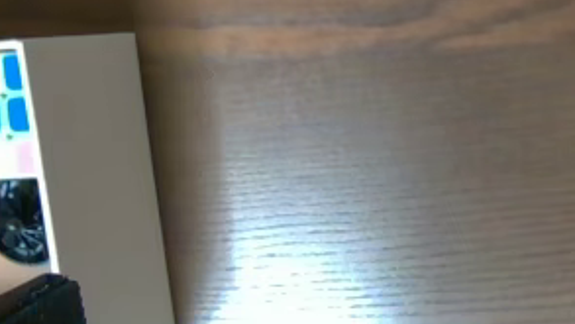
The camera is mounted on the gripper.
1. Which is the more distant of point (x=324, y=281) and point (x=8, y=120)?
point (x=324, y=281)
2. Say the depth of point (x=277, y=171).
34.1 cm
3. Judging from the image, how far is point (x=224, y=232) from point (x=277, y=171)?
4.5 cm
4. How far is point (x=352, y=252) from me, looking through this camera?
34.3 cm
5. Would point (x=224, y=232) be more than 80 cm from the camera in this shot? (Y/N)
N
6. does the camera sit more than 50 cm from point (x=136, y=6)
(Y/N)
N
